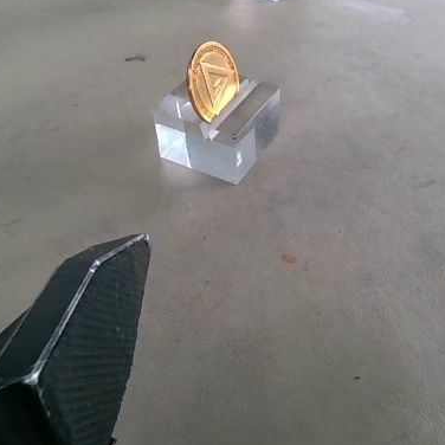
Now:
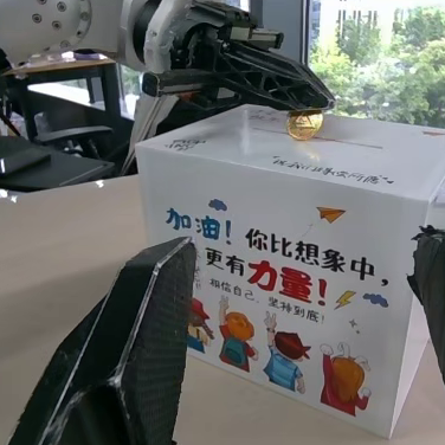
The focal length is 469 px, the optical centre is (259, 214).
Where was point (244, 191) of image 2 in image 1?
out of view
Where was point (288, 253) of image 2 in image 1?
out of view
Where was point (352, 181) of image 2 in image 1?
out of view
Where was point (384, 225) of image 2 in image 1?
out of view
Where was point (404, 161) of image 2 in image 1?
out of view
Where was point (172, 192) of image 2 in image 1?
out of view
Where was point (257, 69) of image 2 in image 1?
out of view
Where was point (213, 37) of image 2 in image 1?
out of view
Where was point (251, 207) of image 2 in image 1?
out of view
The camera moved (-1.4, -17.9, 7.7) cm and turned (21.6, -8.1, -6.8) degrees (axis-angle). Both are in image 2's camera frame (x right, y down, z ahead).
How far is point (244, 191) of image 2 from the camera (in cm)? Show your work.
Match in image 1: out of view, so can't triangulate
Depth by eye ~ 24.4 cm
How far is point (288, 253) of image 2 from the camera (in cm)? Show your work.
Match in image 1: out of view, so can't triangulate
Depth by eye ~ 23.9 cm
